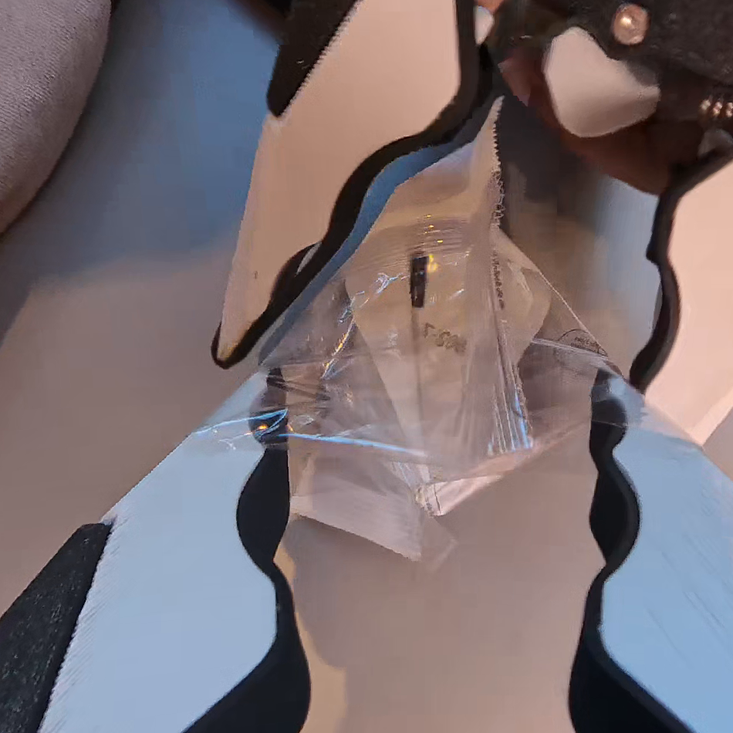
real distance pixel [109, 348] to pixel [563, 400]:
0.14 m.
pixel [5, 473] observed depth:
0.20 m.
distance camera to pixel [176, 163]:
0.22 m.
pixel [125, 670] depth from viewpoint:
0.07 m.
